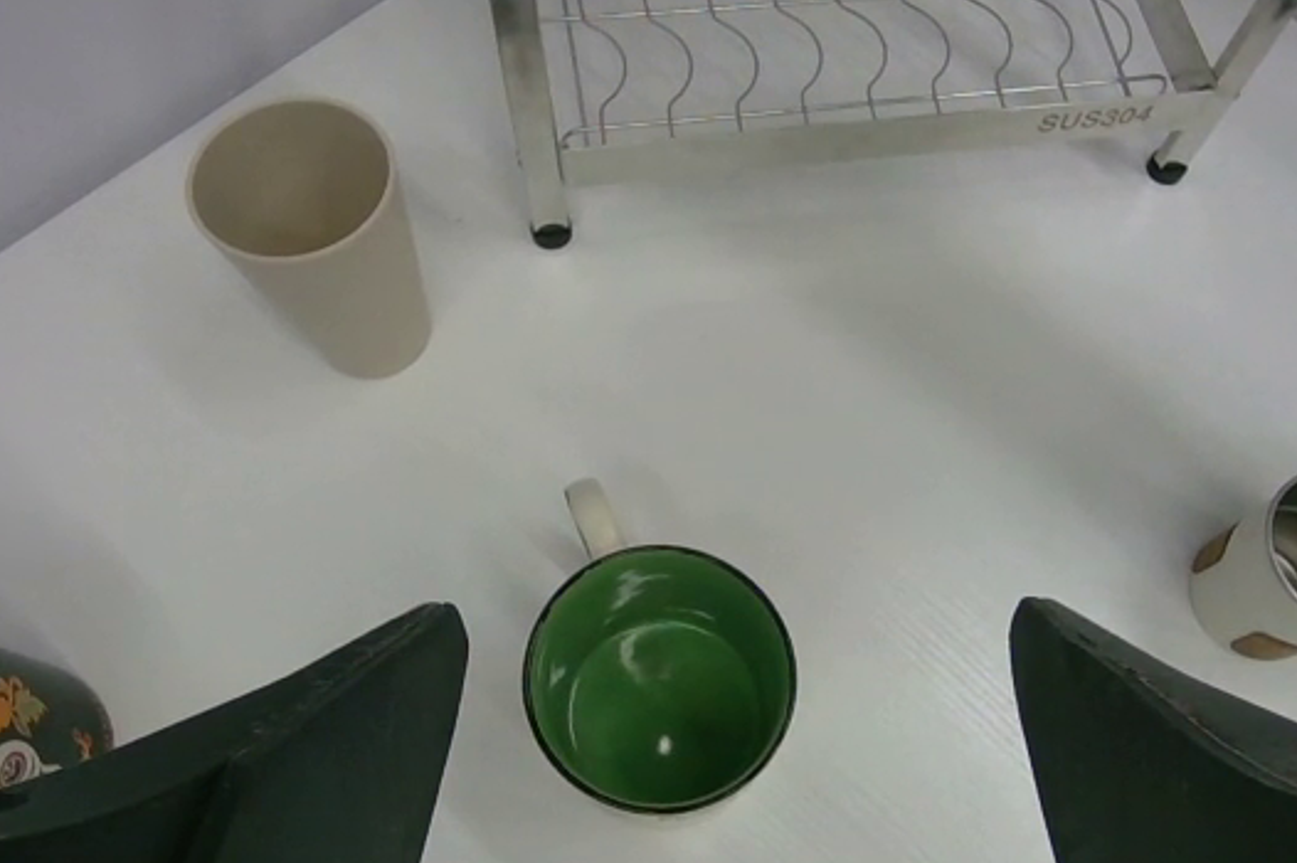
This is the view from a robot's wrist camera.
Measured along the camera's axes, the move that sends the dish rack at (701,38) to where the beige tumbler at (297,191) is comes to 19.1 centimeters to the left, 11.8 centimeters down and 9.4 centimeters back.
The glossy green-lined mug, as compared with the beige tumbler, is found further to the right in the image.
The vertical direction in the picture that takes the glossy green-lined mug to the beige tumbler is up.
